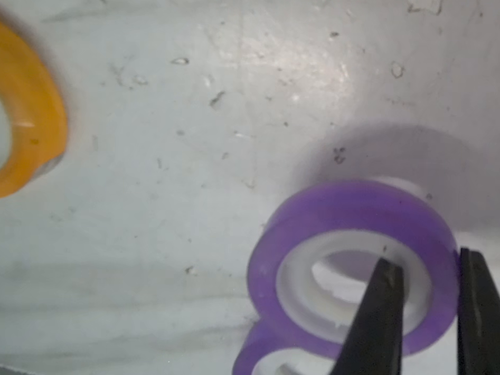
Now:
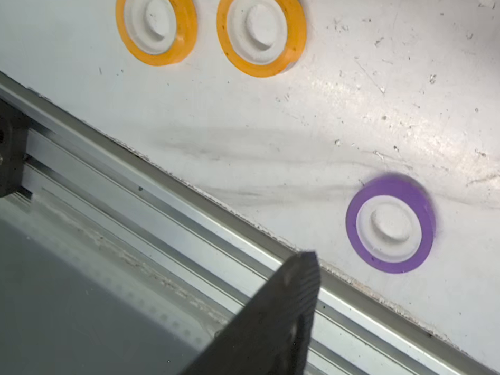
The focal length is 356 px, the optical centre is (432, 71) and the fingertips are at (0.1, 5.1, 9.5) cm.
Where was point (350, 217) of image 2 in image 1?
[242, 369]
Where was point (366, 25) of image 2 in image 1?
[181, 71]
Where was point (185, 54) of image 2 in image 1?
out of view
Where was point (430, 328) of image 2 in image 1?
out of view
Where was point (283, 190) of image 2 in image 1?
[122, 344]
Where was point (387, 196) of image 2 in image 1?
[299, 349]
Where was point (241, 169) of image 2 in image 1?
[36, 325]
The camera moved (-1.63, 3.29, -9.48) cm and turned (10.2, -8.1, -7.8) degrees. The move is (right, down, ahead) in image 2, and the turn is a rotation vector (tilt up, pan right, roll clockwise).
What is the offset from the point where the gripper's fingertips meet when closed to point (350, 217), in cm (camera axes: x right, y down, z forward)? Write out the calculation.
In image 1: (242, 369)
Lens distortion: small
Corrected for the turn = (242, 369) rotated by (-10.2, 8.1, 7.8) degrees = (230, 435)
Shift in y = 435 - 217 = 218 px
Pixels from centre = 435 - 71 = 364 px
Depth = (focal length * move down - pixels from centre * move ahead) / shift = (356 * 3.29 - 364 * (-9.48)) / 218 = (1171.24 - (-3450.72)) / 218 = 4621.96 / 218 = 21.2 cm
Right of the camera ~ -4.9 cm
Down from the camera ~ 8.1 cm
Offset = (right, down, depth) - fingertips = (-4.9, 8.1, 21.2) - (0.1, 5.1, 9.5) = (-5.0, 3.0, 11.7) cm
Between the fingers? no
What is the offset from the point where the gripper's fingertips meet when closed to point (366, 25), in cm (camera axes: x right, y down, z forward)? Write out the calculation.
In image 1: (181, 71)
Lens distortion: small
Corrected for the turn = (181, 71) rotated by (-10.2, 8.1, 7.8) degrees = (246, 104)
Shift in x = 246 - 366 = -120 px
Pixels from centre = 246 - 432 = -186 px
Depth = (focal length * move right - pixels from centre * move ahead) / shift = (356 * (-1.63) - (-186) * (-9.48)) / (-120) = (-580.28 - 1763.28) / (-120) = -2343.56 / (-120) = 19.5 cm
Right of the camera ~ -3.6 cm
Down from the camera ~ -2.3 cm
Offset = (right, down, depth) - fingertips = (-3.6, -2.3, 19.5) - (0.1, 5.1, 9.5) = (-3.7, -7.4, 10.0) cm
Between the fingers? no
